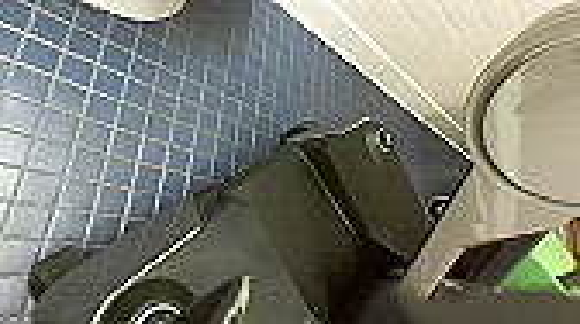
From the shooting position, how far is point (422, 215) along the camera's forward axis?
0.729m

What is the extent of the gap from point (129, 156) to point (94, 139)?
0.210 ft

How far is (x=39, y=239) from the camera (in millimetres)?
487

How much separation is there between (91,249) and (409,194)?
644 millimetres

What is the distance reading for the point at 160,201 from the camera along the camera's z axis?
0.616 metres

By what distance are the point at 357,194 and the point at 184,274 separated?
349mm

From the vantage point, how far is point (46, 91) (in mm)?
524

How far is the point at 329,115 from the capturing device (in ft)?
3.314

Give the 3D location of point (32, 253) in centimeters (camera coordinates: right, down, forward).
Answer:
(-39.2, 13.0, 48.0)

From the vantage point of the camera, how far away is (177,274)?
340 mm

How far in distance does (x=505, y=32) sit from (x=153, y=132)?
3.664 ft

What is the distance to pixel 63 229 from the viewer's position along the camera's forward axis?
50.9 cm

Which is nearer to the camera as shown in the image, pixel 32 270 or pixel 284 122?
pixel 32 270

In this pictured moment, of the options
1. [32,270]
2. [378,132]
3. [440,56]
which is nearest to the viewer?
[32,270]

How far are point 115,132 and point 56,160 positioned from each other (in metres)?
0.106

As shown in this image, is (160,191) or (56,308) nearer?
(56,308)

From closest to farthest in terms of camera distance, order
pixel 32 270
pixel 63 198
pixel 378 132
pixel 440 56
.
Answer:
1. pixel 32 270
2. pixel 63 198
3. pixel 378 132
4. pixel 440 56

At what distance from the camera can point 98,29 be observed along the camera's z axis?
1.939 feet

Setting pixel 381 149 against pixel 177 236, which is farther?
pixel 381 149

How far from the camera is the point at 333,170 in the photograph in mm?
567

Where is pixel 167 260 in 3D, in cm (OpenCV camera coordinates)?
(-12.9, 9.9, 33.8)

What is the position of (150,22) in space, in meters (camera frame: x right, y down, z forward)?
(-0.288, -0.314, 0.659)

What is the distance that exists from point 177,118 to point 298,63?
0.446 m
